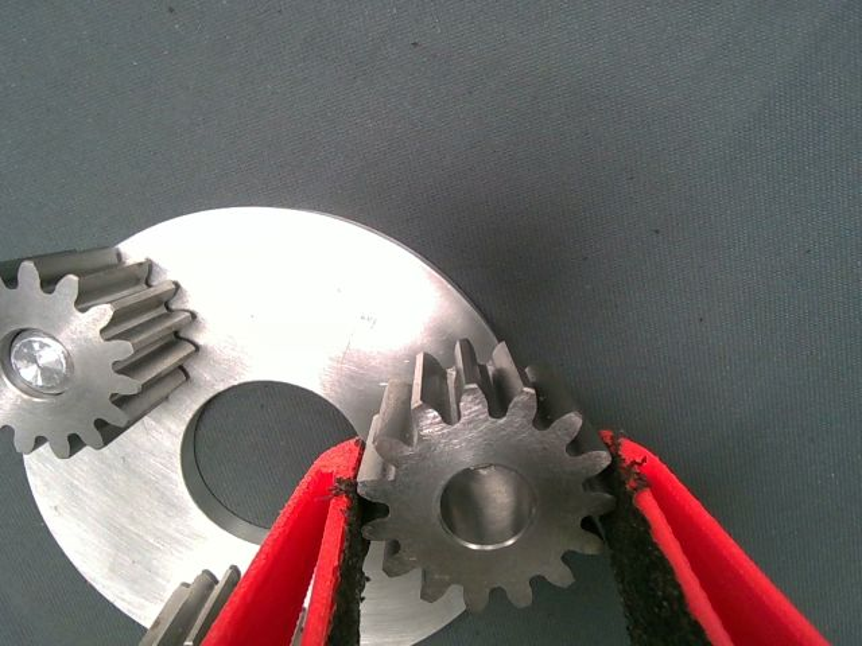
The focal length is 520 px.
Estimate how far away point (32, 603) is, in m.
0.158
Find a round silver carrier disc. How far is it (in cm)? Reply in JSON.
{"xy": [310, 302], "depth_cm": 12.5}
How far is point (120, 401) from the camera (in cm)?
10.6
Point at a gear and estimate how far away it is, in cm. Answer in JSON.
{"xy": [482, 460], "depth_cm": 8.0}
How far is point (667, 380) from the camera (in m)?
0.136
